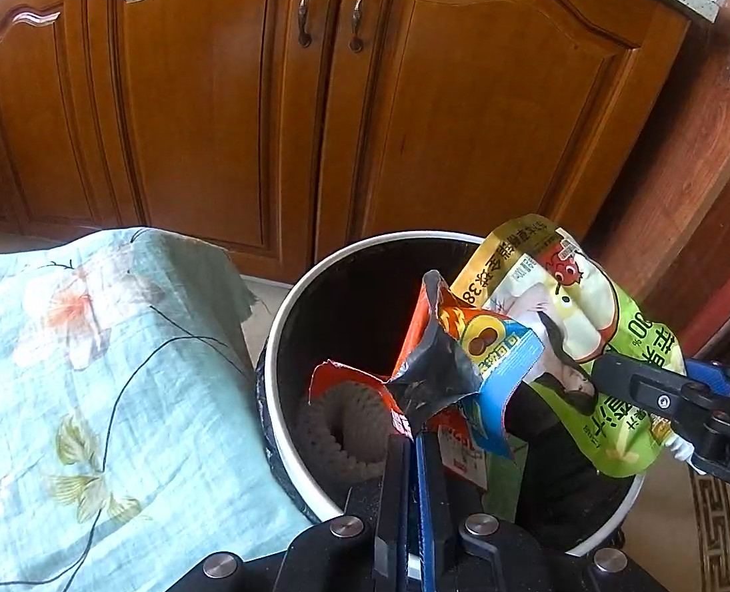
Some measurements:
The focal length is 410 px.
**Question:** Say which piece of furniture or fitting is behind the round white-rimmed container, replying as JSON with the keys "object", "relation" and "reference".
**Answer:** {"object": "brown wooden cabinet", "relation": "behind", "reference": "round white-rimmed container"}

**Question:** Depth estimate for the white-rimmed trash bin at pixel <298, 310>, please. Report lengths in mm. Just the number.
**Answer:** 208

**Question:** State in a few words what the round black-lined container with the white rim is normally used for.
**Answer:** Holding rubbish

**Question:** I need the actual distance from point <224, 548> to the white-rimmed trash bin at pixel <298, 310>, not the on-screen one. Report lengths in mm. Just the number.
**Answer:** 118

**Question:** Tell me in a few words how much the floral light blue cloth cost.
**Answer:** Can't tell from the photo

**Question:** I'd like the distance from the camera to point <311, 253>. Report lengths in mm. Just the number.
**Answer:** 758

